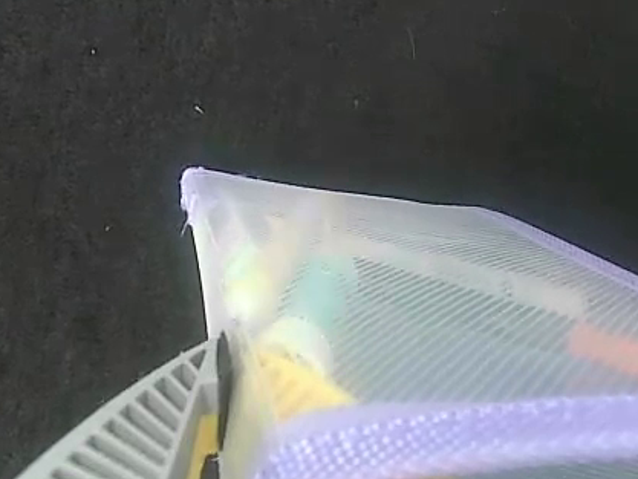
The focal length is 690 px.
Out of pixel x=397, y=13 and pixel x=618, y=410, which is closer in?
pixel x=618, y=410

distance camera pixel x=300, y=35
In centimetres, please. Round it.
28

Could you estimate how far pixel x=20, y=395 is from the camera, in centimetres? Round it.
27

